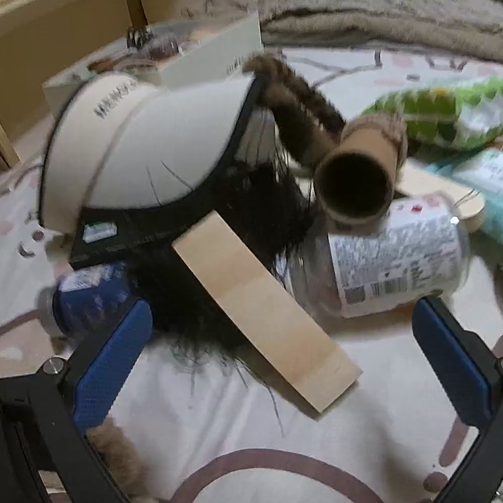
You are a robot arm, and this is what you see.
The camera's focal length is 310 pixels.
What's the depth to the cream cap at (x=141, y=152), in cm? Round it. 20 centimeters
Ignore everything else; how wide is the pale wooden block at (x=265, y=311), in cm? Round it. 3 centimeters
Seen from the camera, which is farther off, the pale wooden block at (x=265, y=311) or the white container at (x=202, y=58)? The white container
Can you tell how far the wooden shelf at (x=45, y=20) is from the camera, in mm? 493 millimeters
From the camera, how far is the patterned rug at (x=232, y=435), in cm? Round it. 14 centimeters
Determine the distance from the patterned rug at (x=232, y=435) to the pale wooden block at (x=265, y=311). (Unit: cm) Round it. 7 centimeters
